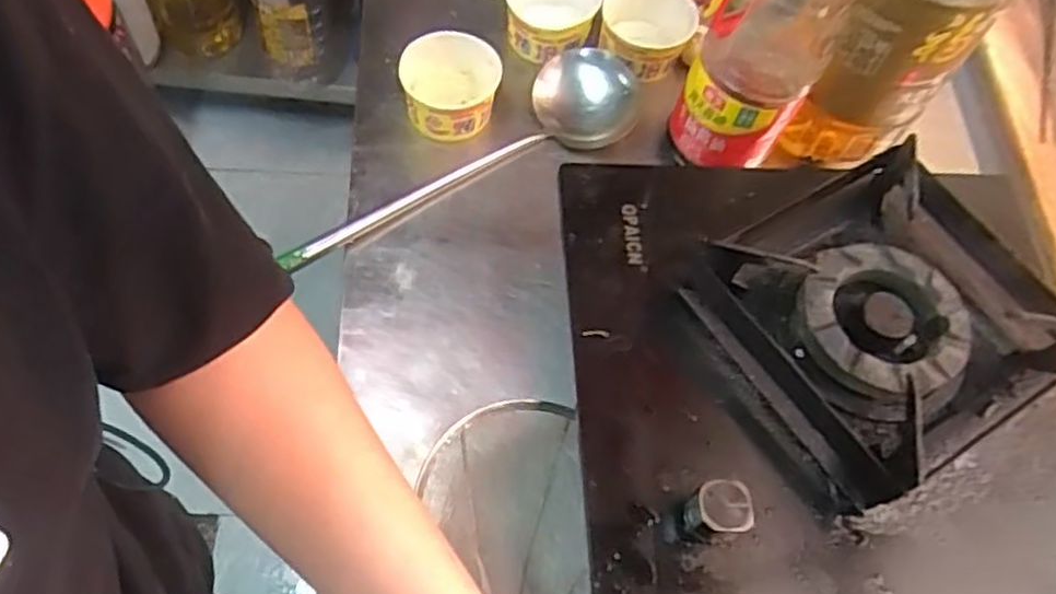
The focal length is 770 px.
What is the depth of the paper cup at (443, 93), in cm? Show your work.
Opposite edges: (449, 30), (449, 142)
Physical span ≈ 12.0 cm
Span in pixels = 142 - 30 = 112 px
Depth = focal length * physical span / span in pixels = 770 * 12.0 / 112 = 82.5 cm
